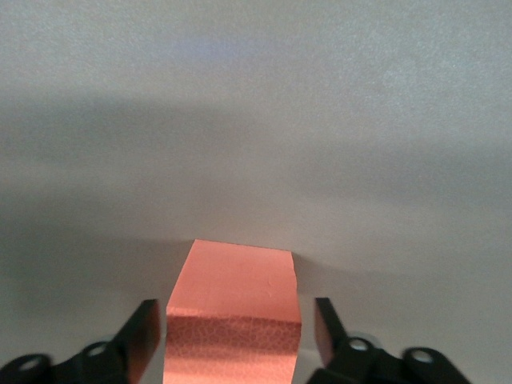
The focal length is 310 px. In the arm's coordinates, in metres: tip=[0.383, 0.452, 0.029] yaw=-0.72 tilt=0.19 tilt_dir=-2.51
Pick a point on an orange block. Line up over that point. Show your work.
Orange block: at (234, 308)
Spot straight below the gripper: (237, 306)
Offset right in the image ≈ 0.002 m
Offset up in the image ≈ 0.020 m
Image right, in the arm's axes = (cos(yaw), sin(yaw)) = (cos(-0.72), sin(-0.72)) = (0.752, -0.659)
Image up, in the arm's axes = (-sin(yaw), cos(yaw)) = (0.659, 0.752)
Move = offset right × image right + offset up × image up = 0.002 × (0.752, -0.659) + 0.020 × (0.659, 0.752) = (0.015, 0.014) m
New position = tip + move = (0.383, 0.452) + (0.015, 0.014) = (0.398, 0.466) m
Distance to move = √(0.015² + 0.014²) = 0.021 m
Lined up before moving (within 0.02 m)? 0.021 ≥ 0.02, so no
